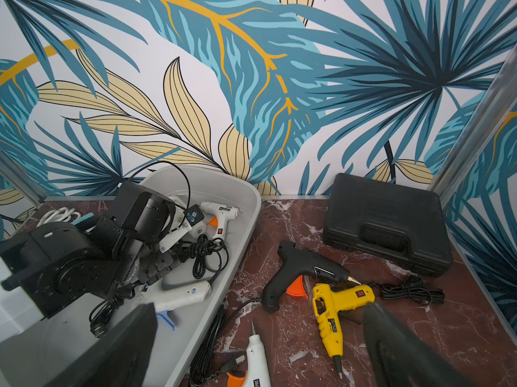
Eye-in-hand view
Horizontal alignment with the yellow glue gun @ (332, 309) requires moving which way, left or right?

right

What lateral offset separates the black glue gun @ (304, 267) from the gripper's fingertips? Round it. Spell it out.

right by four inches

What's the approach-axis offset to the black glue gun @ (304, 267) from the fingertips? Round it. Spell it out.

eleven inches

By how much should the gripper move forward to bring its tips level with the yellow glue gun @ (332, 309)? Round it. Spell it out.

eight inches

